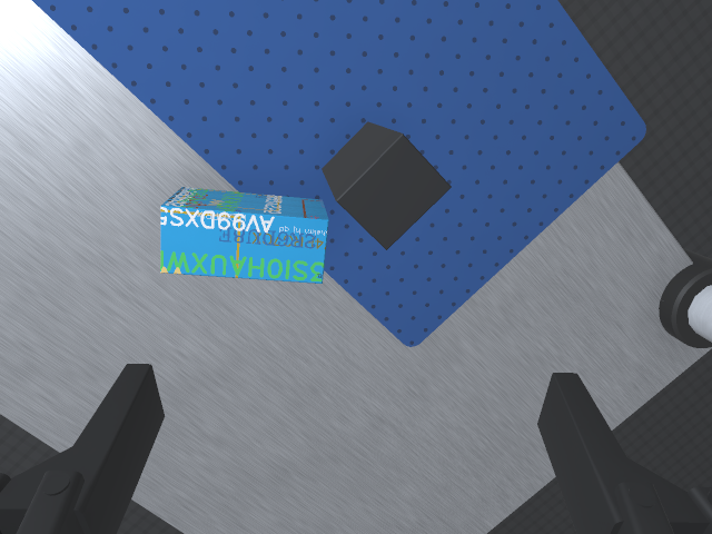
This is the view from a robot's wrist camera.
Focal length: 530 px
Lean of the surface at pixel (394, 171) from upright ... 90 degrees
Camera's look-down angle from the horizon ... 71 degrees
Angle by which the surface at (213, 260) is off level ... 0 degrees
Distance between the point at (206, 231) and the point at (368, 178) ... 14 centimeters
